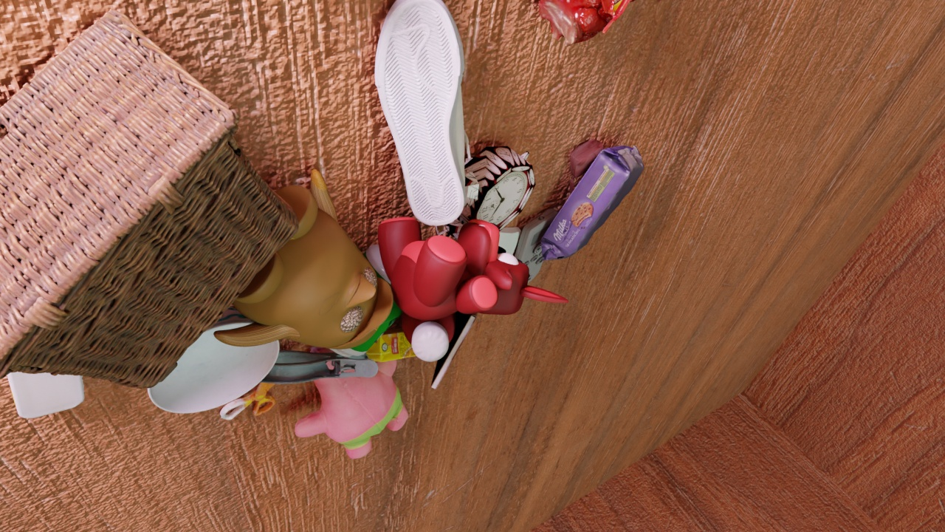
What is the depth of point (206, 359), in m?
0.73
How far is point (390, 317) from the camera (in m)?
0.83
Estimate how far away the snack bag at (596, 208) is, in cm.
103.7
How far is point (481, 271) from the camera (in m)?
0.74
